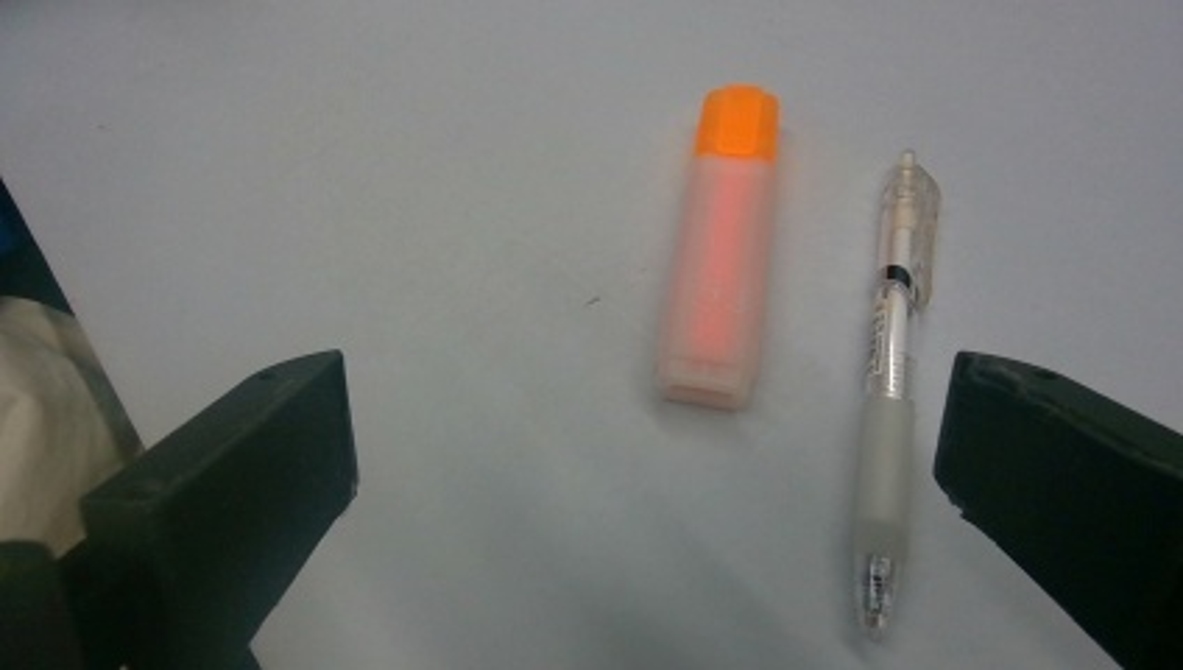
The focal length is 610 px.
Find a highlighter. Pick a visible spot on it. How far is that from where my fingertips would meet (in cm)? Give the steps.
Where the fingertips would meet: at (638, 369), depth ~ 11.2 cm
Highlighter: at (718, 266), depth ~ 16.4 cm
Forward = object depth - fingertip depth = 16.4 - 11.2 = 5.2 cm
Right of the fingertips ~ 2.6 cm
Down from the fingertips ~ -2.5 cm
Distance = sqrt(forward**2 + right**2 + down**2) = sqrt(5.2**2 + 2.6**2 + (-2.5)**2) = 6.3 cm
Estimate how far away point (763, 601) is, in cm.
13.3
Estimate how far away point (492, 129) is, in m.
0.23
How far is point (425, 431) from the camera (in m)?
0.16
